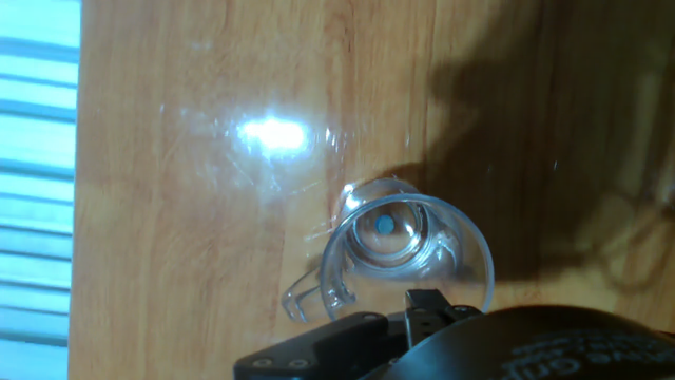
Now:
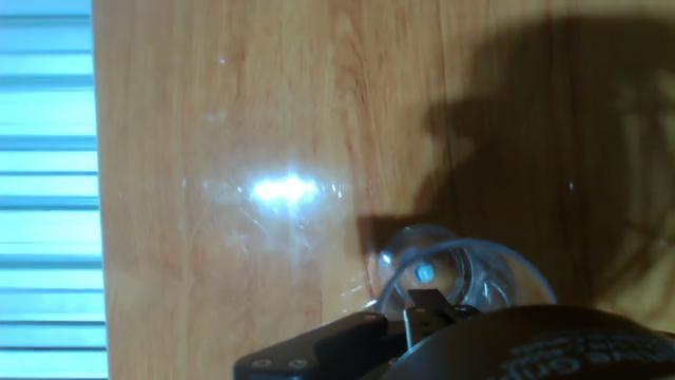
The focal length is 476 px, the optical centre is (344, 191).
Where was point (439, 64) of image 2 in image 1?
[429, 24]
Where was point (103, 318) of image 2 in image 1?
[71, 230]
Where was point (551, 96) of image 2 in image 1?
[533, 72]
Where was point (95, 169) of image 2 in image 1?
[75, 82]
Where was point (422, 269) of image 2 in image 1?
[382, 222]
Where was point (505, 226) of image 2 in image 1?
[469, 193]
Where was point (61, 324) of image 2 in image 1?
[29, 230]
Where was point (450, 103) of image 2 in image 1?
[434, 67]
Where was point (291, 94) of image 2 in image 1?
[279, 33]
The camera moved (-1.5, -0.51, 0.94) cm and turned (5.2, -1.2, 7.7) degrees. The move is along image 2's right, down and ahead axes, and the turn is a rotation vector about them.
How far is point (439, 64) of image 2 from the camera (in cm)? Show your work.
In image 1: (429, 24)
Lens distortion: small
Without the rotation = (429, 24) rotated by (-5.2, 1.2, -7.7) degrees = (417, 60)
Disparity in x = 417 - 439 = -22 px
Pixels from centre = 417 - 344 = 73 px
Depth = (focal length × move right - pixels from centre × move ahead) / disparity = (476 × (-1.5) - 73 × 0.94) / (-22) = (-714 - 68.62) / (-22) = -782.62 / (-22) = 35.6 cm
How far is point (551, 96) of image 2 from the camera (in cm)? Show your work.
In image 1: (533, 72)
Lens distortion: small
Without the rotation = (533, 72) rotated by (-5.2, 1.2, -7.7) degrees = (526, 92)
Disparity in x = 526 - 551 = -25 px
Pixels from centre = 526 - 344 = 182 px
Depth = (focal length × move right - pixels from centre × move ahead) / disparity = (476 × (-1.5) - 182 × 0.94) / (-25) = (-714 - 171.08) / (-25) = -885.08 / (-25) = 35.4 cm
